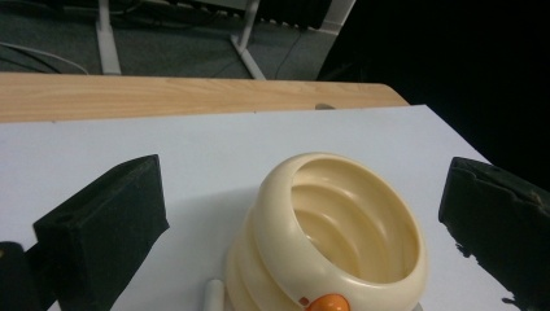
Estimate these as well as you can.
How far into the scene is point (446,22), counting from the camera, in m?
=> 0.978 meters
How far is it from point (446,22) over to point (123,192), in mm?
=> 1210 millimeters
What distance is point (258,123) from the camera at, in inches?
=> 13.2 inches
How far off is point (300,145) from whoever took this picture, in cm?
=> 33.4 centimeters
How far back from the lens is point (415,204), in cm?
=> 33.8 centimeters
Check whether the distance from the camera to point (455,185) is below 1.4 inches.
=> no
